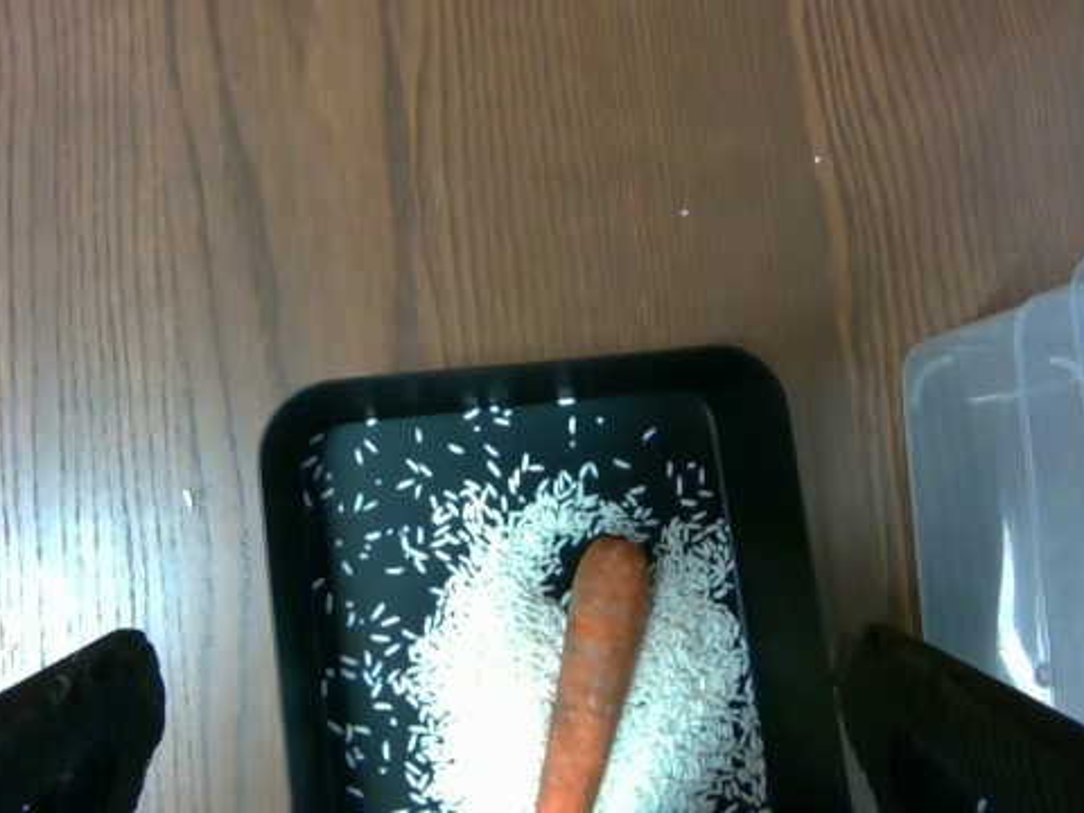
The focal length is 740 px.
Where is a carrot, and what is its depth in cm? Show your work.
Position in the image: (613, 574)
Edges: (560, 672), (629, 683)
Span in the image = √((629 − 560)² + (683 − 672)²) = 70 px
True span ≈ 2.6 cm
Depth = focal length × true span ÷ span in the image = 740 × 2.6 ÷ 70 = 27.5 cm
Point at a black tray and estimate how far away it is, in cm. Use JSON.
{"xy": [712, 382], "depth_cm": 29.3}
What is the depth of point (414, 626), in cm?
27.2
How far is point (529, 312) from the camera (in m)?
0.298
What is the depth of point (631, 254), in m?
0.310
